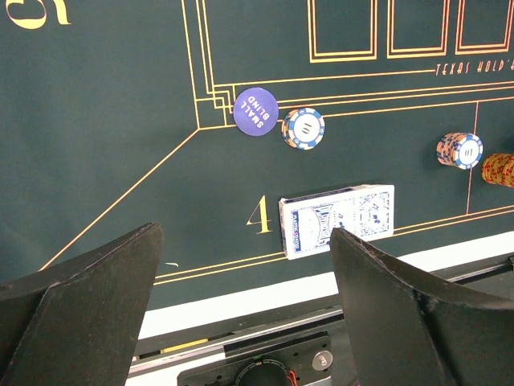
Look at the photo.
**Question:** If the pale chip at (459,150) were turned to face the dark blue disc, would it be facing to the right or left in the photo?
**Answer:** Left

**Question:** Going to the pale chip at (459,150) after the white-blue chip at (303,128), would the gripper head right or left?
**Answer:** Right

